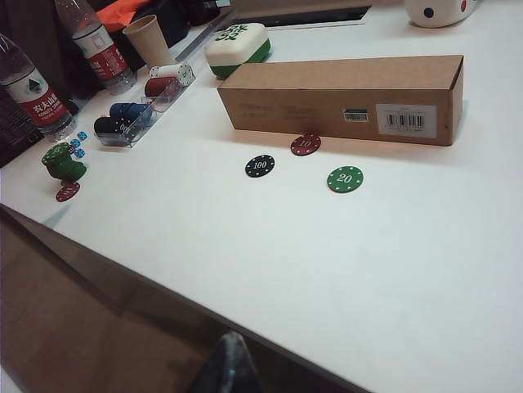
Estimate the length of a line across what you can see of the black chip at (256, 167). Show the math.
True size: about 3.8 cm
Edges: (246, 173), (273, 159)
Size in pixels = sqrt((273 - 246)^2 + (173 - 159)^2) = 30 px
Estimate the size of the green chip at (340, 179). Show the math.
True size: about 3.8 cm
Edges: (327, 179), (363, 179)
Size in pixels = 363 - 327 = 36 px
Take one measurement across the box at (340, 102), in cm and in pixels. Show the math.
True size: about 9.0 cm
Edges: (340, 60), (340, 137)
Size in pixels = 137 - 60 = 77 px
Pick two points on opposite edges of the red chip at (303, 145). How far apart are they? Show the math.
True size: about 3.8 cm
Edges: (292, 151), (319, 138)
Size in pixels = sqrt((319 - 292)^2 + (151 - 138)^2) = 30 px
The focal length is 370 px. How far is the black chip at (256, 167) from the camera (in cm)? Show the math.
Distance = focal length * true size / size in pixels = 370 * 3.8 / 30 = 46.9 cm
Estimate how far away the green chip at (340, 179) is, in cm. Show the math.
Distance = focal length * true size / size in pixels = 370 * 3.8 / 36 = 39.1 cm
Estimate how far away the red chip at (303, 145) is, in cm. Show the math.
Distance = focal length * true size / size in pixels = 370 * 3.8 / 30 = 46.9 cm
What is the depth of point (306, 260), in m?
0.345
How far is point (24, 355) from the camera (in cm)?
126.4
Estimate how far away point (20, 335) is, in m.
1.338
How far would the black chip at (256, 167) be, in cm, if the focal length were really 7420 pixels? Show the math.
Distance = focal length * true size / size in pixels = 7420 * 3.8 / 30 = 939.9 cm
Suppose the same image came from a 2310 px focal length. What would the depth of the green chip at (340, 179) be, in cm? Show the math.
Distance = focal length * true size / size in pixels = 2310 * 3.8 / 36 = 243.8 cm
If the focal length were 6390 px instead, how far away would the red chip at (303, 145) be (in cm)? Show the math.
Distance = focal length * true size / size in pixels = 6390 * 3.8 / 30 = 809.4 cm
